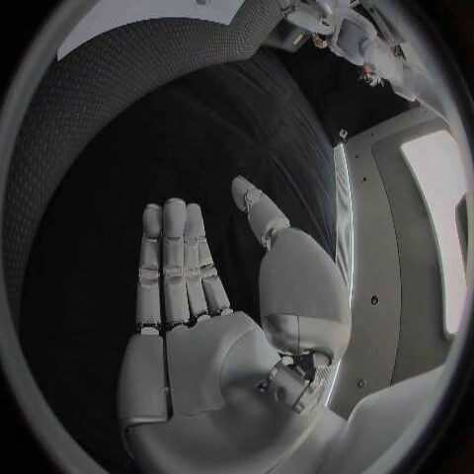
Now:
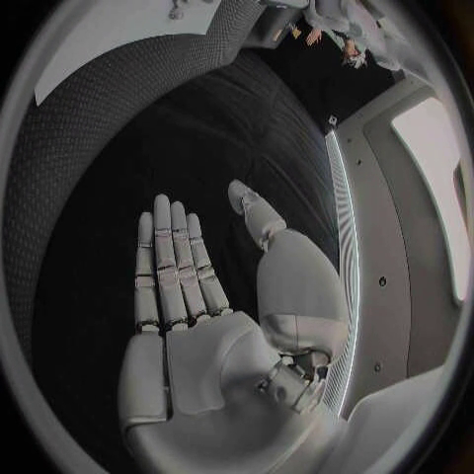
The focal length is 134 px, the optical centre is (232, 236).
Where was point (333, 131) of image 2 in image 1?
[342, 144]
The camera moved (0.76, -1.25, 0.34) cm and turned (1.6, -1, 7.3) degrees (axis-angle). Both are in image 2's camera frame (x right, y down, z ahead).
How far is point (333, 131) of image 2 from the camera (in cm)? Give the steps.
Same point in image 1: (342, 144)
Lens distortion: too large to triangulate
Depth by eye ≈ 202.0 cm
